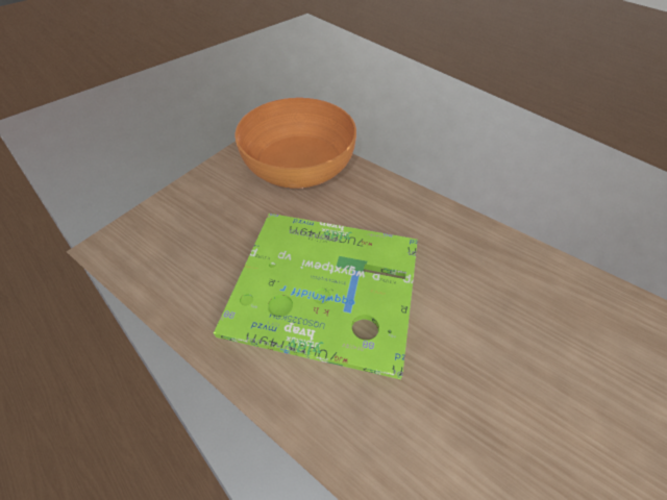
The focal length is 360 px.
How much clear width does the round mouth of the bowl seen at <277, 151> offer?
~16.5 centimeters.
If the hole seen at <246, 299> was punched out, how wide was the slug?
~1.5 centimeters.
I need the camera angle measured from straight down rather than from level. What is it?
~38 degrees.
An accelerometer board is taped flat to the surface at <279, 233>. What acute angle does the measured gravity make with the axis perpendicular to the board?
~0 degrees.
